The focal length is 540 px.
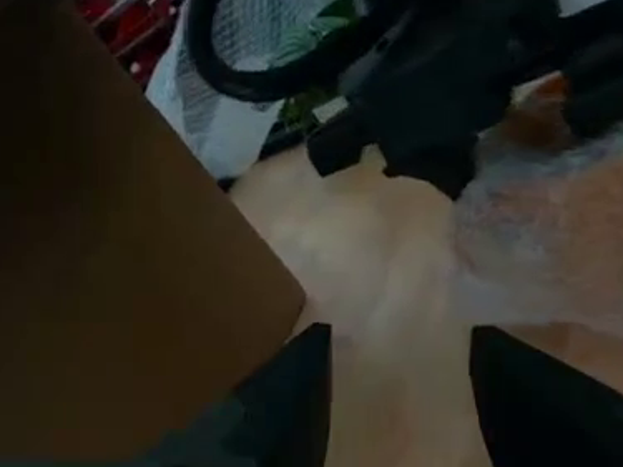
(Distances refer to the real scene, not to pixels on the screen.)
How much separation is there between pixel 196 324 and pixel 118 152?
0.112 metres

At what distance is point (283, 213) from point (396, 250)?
200 mm

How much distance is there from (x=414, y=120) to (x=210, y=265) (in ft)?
0.627

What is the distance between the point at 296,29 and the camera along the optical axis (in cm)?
55.1

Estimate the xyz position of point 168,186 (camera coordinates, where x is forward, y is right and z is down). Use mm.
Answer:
(341, -88, -28)

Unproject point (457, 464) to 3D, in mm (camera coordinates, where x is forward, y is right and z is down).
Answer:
(240, 68, 107)

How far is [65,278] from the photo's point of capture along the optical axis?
28.2cm

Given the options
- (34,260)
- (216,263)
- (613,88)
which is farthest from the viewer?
(216,263)

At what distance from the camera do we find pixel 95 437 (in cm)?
27.8

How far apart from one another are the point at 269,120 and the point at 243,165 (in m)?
0.087

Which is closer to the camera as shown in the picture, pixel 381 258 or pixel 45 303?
pixel 45 303

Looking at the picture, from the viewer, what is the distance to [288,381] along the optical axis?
7.8 cm

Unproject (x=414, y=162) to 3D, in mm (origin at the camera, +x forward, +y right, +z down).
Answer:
(232, 45, -31)

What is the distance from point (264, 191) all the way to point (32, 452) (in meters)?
0.443

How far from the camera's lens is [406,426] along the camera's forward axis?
0.898 ft

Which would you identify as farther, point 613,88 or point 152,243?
point 152,243

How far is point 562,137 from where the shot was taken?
215mm

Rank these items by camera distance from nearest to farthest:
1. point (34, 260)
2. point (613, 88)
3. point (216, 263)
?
point (613, 88) < point (34, 260) < point (216, 263)

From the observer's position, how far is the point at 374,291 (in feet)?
1.250

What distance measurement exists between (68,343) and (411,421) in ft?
0.588

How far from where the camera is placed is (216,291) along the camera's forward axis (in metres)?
0.355

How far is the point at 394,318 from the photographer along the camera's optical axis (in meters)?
0.346

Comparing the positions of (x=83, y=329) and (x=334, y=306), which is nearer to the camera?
(x=83, y=329)
